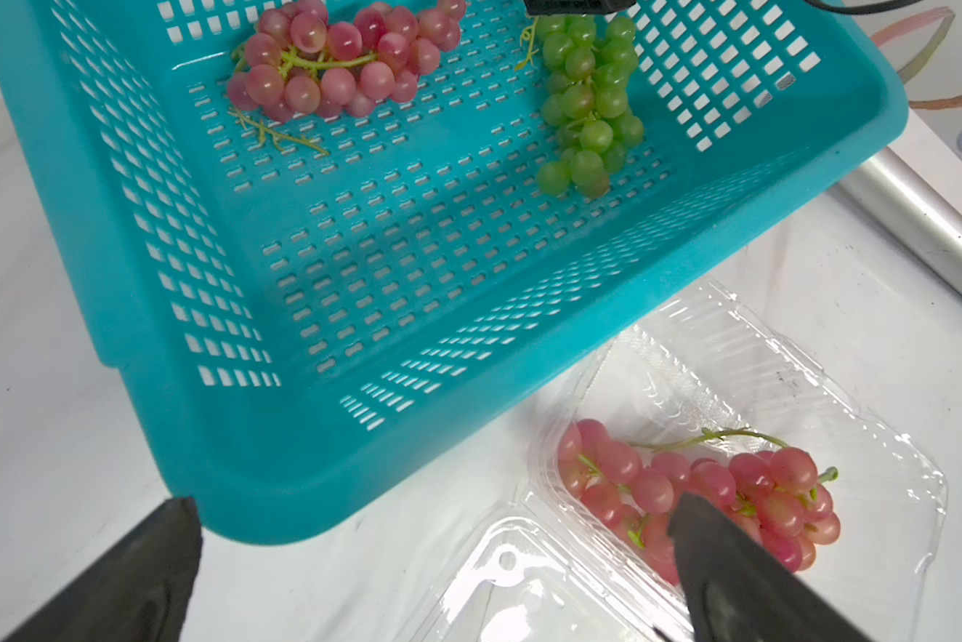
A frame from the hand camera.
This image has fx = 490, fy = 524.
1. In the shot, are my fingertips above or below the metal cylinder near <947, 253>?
In the shot, the fingertips are below the metal cylinder near <947, 253>.
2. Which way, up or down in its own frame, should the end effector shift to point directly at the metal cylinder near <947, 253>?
In the end effector's frame, pointing straight at the metal cylinder near <947, 253> requires the gripper to move down.
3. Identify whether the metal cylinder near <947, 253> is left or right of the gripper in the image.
Compared with the jaws, the metal cylinder near <947, 253> is off to the right.
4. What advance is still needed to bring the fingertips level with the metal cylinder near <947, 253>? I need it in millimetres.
Ignoring sideways offset, the metal cylinder near <947, 253> is ahead of the fingertips along the tool axis by 227 mm.
